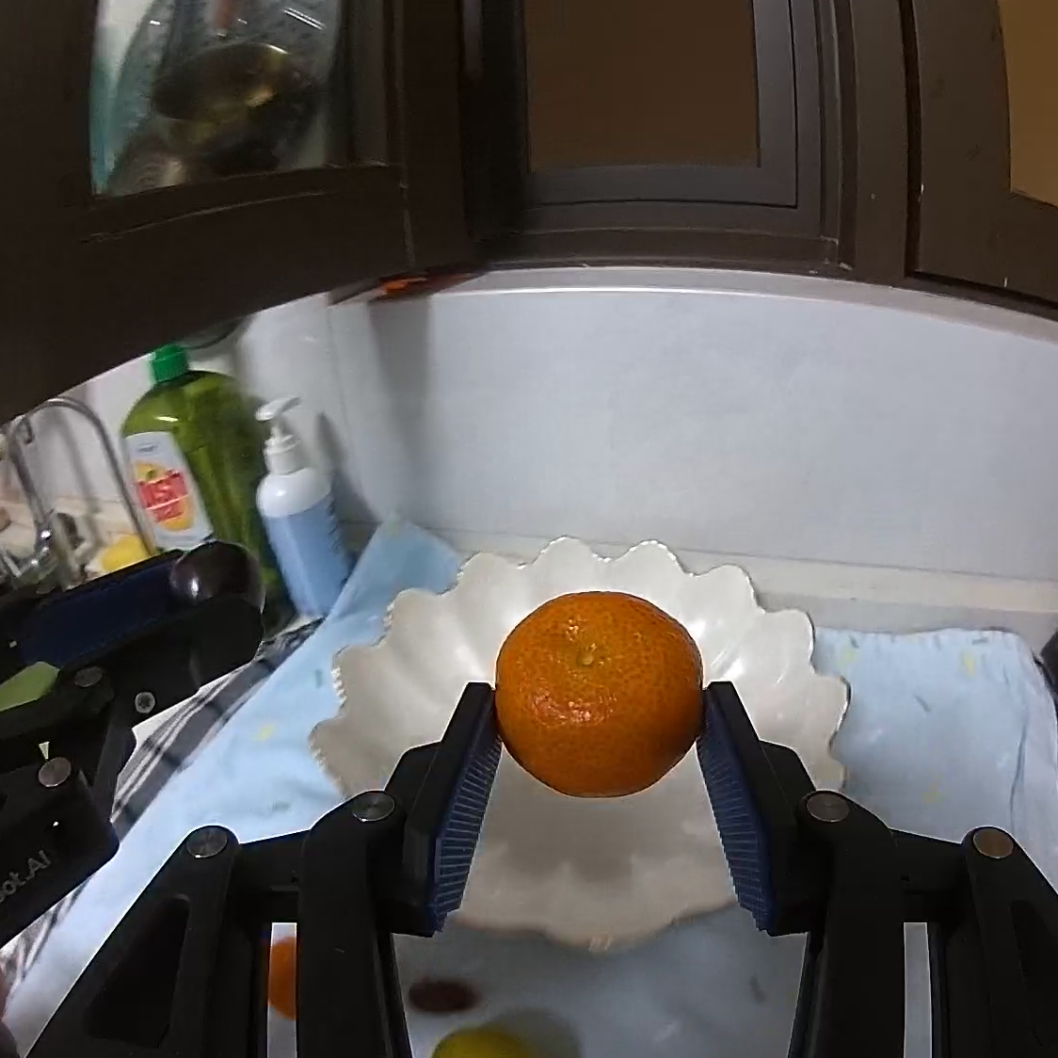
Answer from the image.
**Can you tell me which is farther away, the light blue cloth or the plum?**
I'd go with the light blue cloth.

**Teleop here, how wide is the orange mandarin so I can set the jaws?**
I'd put it at 1.6 inches.

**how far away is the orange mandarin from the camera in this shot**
The depth is 4.0 inches.

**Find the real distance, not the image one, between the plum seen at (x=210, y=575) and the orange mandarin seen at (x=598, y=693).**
Best guess: 3.9 inches.

